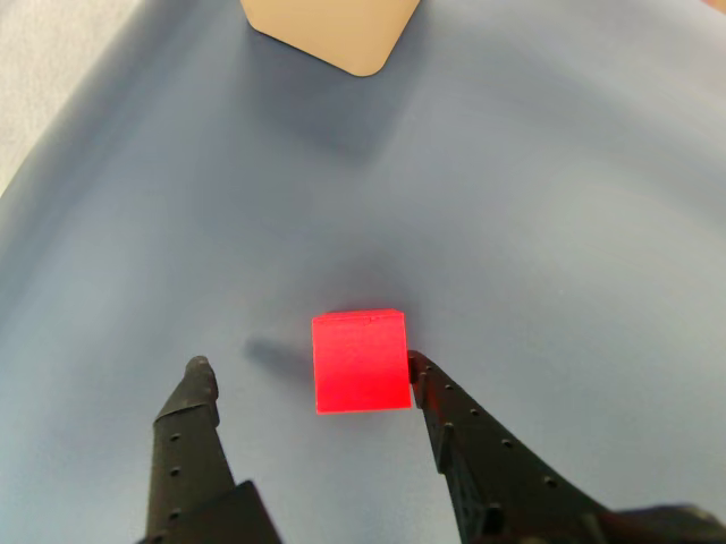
The bench at <545, 183> is less than 20 cm from camera, true? Reply YES or NO.
=> YES
Could you work out the distance between the bench at <545, 183> and the point at <624, 451>? Measure in centimetres.
=> Close to 14.8 cm.
need distance the point at <57, 416> to the point at <219, 100>
Measure in centimetres.
=> Best guess: 18.1 cm.
